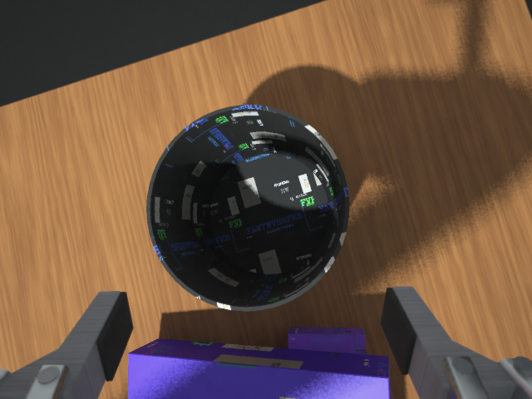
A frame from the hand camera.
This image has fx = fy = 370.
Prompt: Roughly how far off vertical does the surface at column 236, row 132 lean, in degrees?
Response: Approximately 2 degrees.

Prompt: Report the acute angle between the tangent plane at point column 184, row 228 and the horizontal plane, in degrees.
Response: Approximately 87 degrees.

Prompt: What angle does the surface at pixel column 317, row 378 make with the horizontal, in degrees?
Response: Approximately 10 degrees.

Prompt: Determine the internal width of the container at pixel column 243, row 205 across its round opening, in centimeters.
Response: Approximately 9.8 cm.

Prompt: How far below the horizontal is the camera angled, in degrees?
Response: Approximately 81 degrees.

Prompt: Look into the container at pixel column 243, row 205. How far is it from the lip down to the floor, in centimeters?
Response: Approximately 8.7 cm.

